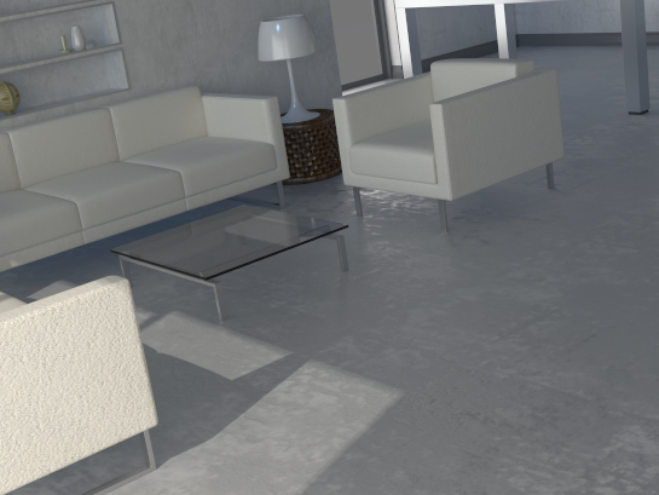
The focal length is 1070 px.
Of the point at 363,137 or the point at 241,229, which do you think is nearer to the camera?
the point at 241,229

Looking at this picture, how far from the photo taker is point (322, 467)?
295 cm

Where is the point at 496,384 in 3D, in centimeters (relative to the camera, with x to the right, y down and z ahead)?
(51, 42, 330)

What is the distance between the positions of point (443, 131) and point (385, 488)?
87.8 inches

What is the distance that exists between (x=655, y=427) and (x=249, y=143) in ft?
10.3

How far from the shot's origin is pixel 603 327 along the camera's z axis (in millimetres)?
3598

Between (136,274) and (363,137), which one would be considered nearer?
(136,274)

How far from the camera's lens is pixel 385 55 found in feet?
31.1

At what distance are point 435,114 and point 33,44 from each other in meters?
2.38

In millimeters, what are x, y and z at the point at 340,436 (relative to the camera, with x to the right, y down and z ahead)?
(32, 548, 3116)

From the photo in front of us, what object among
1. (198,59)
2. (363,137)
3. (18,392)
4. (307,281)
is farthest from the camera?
(198,59)

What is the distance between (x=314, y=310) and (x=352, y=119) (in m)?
1.37

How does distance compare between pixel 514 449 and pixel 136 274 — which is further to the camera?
pixel 136 274

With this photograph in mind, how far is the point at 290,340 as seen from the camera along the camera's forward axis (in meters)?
3.88

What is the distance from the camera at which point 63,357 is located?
278cm

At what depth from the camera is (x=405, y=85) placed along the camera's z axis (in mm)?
5398

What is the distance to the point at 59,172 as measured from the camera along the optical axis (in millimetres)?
5480

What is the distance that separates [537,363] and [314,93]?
145 inches

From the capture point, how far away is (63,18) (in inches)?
230

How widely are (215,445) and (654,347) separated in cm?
140

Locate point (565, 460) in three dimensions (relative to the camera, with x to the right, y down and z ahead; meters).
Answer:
(0.62, 0.56, 2.81)

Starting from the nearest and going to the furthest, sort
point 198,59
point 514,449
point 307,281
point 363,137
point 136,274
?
point 514,449, point 307,281, point 136,274, point 363,137, point 198,59

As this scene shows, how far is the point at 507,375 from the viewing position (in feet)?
11.0
